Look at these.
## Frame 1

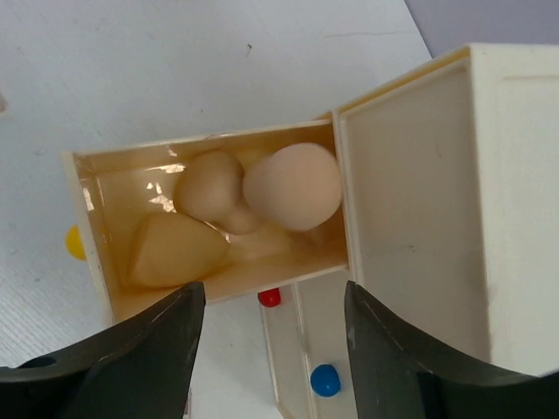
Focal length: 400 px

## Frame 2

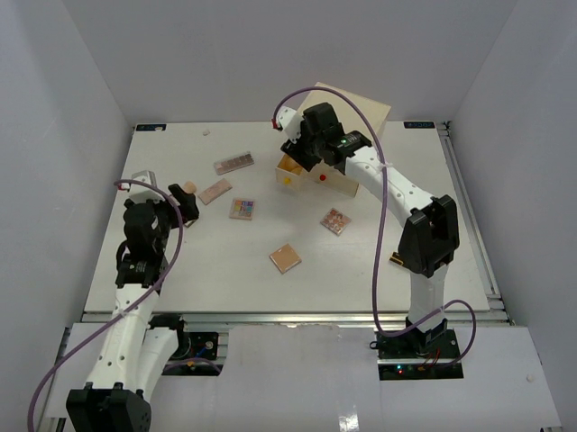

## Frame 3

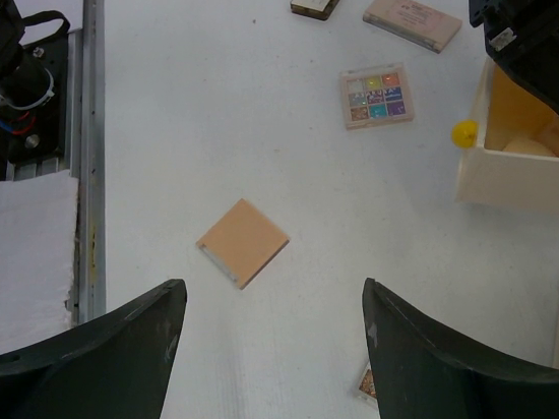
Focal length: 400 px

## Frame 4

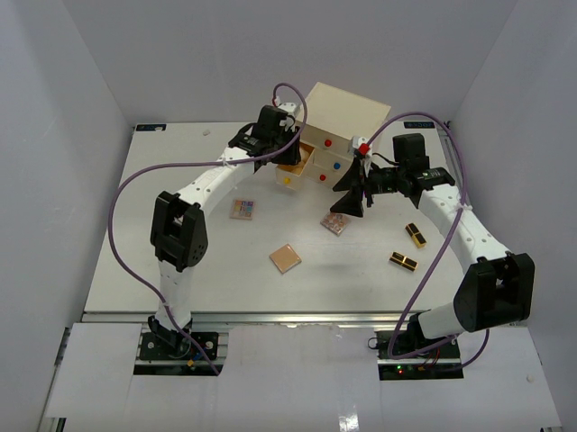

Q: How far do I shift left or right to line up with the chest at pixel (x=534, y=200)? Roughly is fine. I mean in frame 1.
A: Right by 0.09 m
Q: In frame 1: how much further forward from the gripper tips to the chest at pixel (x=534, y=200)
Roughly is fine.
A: About 0.01 m
